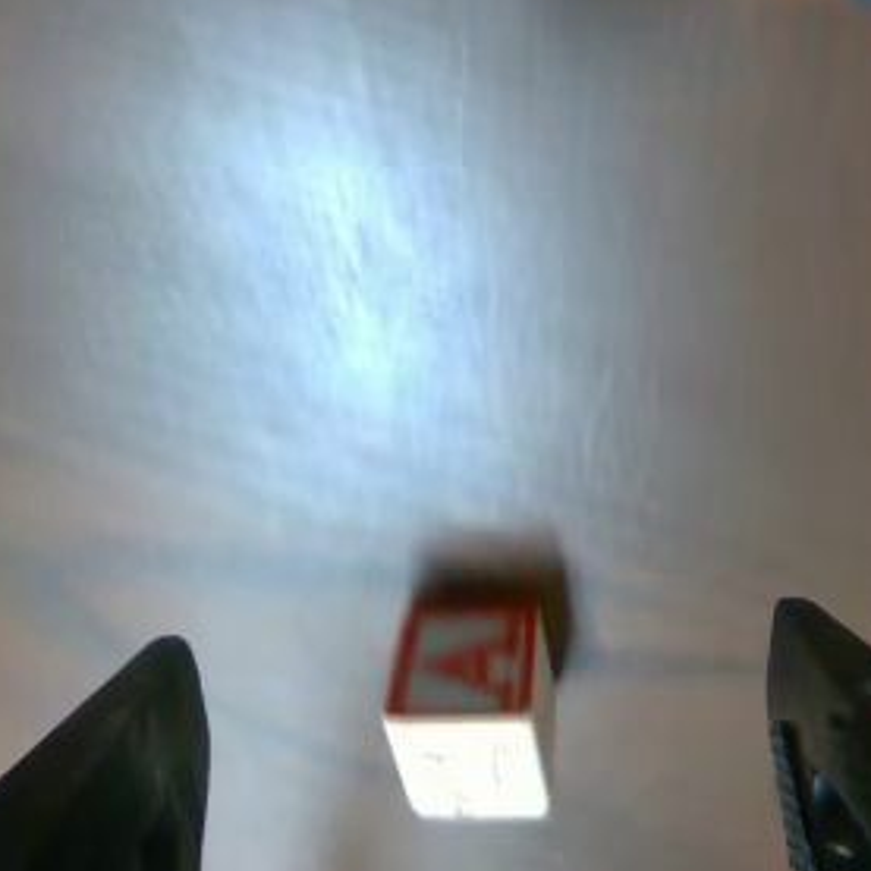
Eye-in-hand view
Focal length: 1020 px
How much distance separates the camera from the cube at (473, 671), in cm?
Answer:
20.0
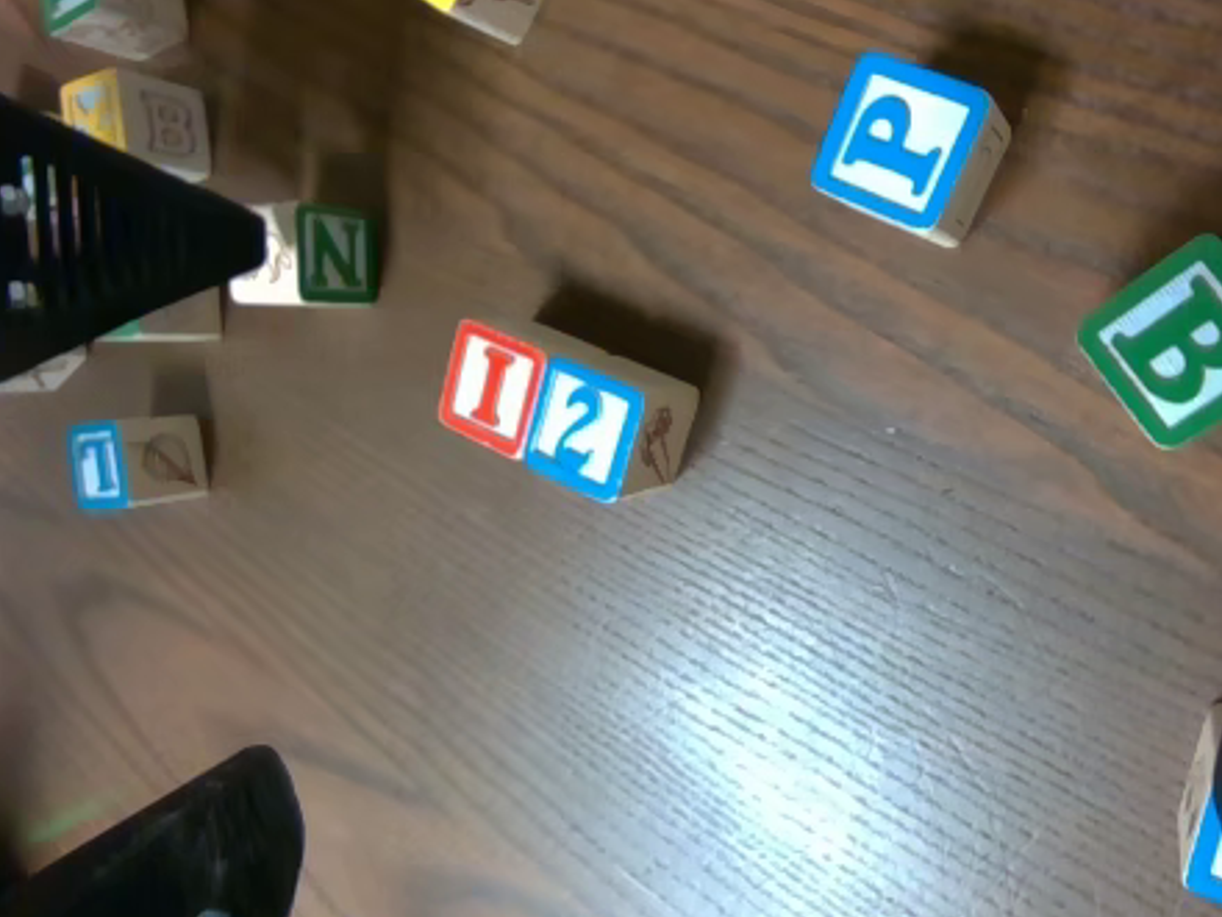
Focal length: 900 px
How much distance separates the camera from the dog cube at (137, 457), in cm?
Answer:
31.1
